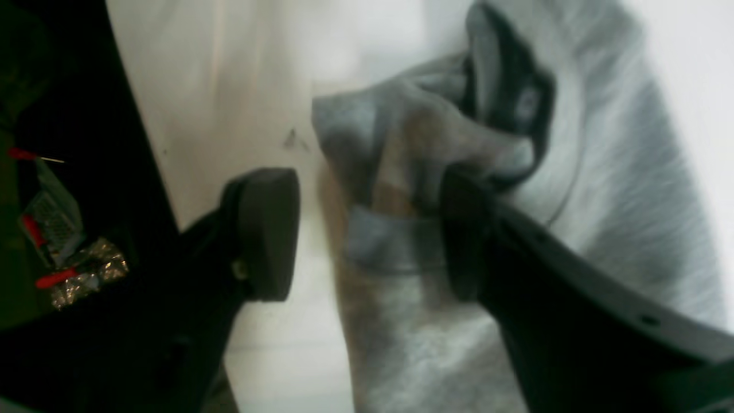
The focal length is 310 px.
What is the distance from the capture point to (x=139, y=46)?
223 mm

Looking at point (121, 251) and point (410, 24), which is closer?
point (410, 24)

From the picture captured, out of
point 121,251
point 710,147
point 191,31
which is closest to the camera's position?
point 710,147

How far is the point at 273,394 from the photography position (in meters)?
0.20

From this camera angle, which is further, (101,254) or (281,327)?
(101,254)

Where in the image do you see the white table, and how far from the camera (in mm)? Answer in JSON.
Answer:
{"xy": [229, 86], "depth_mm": 211}

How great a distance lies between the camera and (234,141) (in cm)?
20.9

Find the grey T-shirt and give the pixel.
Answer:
(602, 190)

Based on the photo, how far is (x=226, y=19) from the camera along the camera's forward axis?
0.21 meters

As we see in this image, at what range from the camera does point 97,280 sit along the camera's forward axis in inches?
19.83

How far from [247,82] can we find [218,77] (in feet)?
0.07

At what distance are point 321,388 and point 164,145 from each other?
19.2 centimetres

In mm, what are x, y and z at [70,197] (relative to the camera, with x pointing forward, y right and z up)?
(520, -499, 17)

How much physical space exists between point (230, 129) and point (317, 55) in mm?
75

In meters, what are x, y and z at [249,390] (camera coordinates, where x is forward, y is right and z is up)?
(0.198, -0.075, -0.116)

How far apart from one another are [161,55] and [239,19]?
6.3 cm

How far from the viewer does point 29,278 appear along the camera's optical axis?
0.53 m

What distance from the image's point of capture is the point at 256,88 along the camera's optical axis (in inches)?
8.18

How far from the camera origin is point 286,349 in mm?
196
